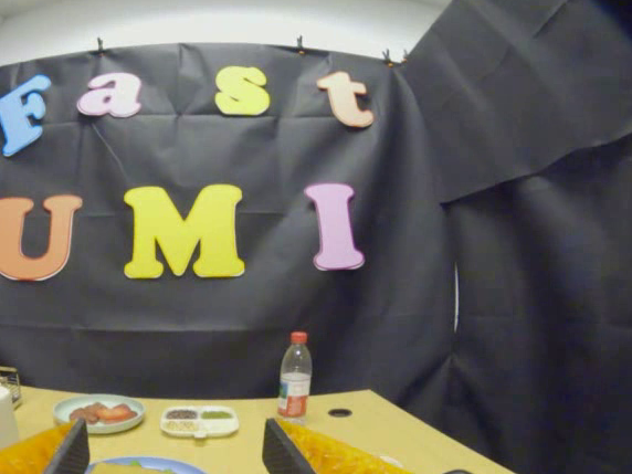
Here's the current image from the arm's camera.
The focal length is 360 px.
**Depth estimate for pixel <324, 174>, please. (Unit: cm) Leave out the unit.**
117.0

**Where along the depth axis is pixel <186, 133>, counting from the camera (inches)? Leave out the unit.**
41.9

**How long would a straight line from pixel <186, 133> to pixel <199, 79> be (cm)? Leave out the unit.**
27.5

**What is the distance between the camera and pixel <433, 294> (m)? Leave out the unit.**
1.166

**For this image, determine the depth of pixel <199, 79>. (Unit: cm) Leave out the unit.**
112.2

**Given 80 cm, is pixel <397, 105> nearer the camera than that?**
No.

